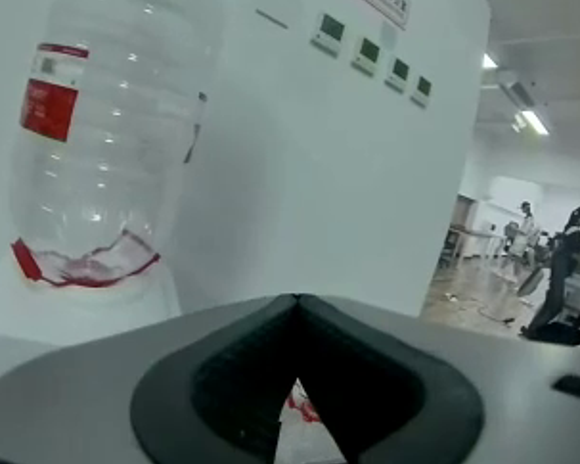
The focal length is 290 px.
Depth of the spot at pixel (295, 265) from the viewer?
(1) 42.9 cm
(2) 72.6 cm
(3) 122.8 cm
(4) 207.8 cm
2
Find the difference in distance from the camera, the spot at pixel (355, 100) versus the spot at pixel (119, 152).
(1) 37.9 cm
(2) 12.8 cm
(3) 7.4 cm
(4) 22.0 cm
1
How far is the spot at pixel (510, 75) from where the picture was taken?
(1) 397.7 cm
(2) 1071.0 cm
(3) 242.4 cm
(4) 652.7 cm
3
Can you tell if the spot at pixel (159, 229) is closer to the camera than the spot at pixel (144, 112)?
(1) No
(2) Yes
1
